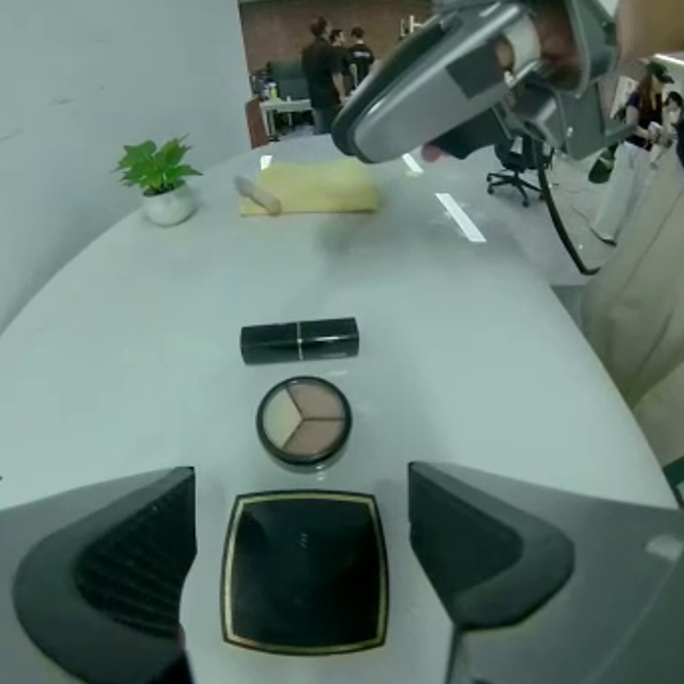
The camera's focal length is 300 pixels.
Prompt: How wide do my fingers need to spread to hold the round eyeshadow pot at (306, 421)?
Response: 4.7 cm

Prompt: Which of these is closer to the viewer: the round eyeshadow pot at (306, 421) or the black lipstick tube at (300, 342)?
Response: the round eyeshadow pot

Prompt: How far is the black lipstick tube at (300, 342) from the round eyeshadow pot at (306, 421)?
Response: 5.0 cm

